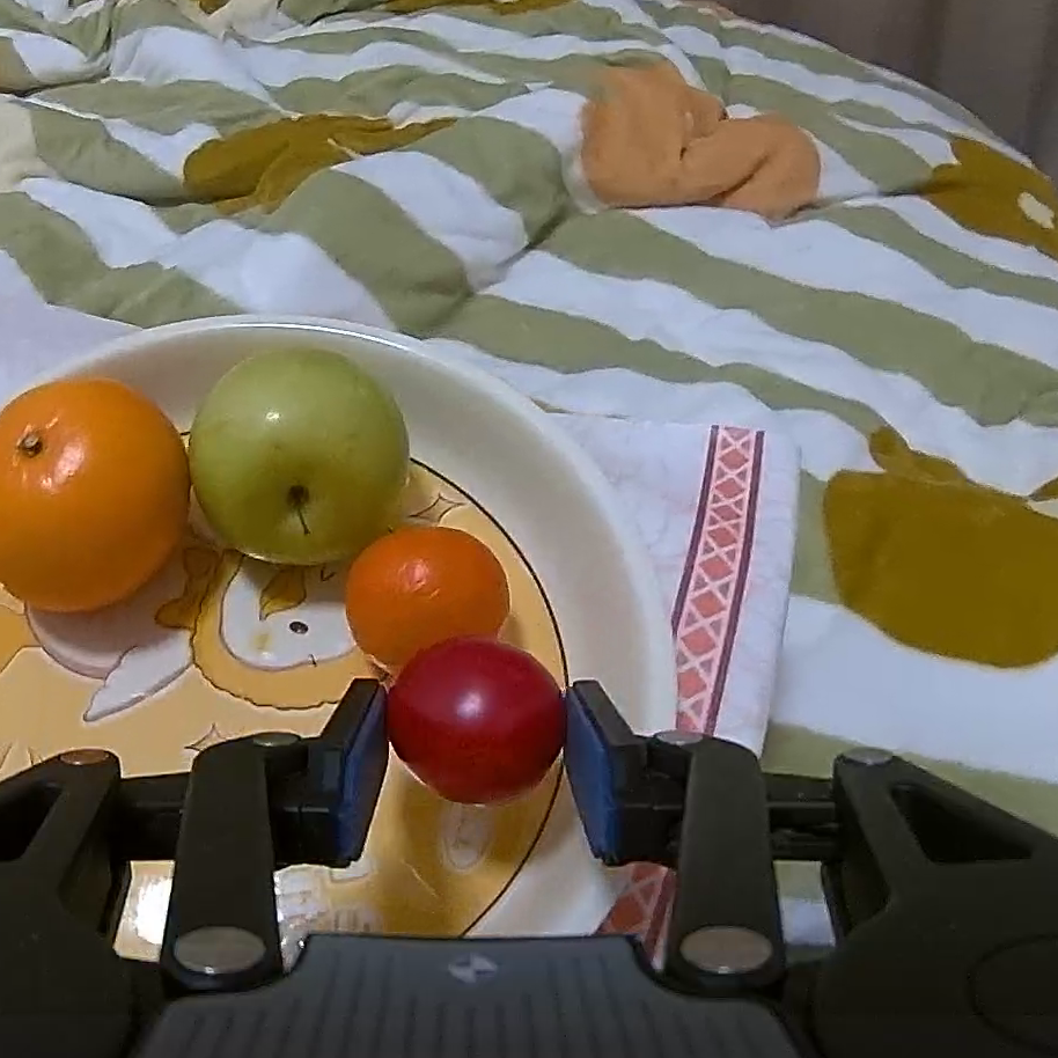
Let's figure out how wide the tomato @ (472,711) is. [centimetres] Side to side, the width of the tomato @ (472,711) is about 2.8 centimeters.
Looking at this photo, is the tomato @ (472,711) or the striped quilt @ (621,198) farther from where the picture was taken? As for the tomato @ (472,711) and the striped quilt, the farther away is the striped quilt.
Please compute the straight-line distance between the striped quilt @ (621,198) and the tomato @ (472,711). [centimetres] The 3D distance between the striped quilt @ (621,198) and the tomato @ (472,711) comes to 61.2 centimeters.
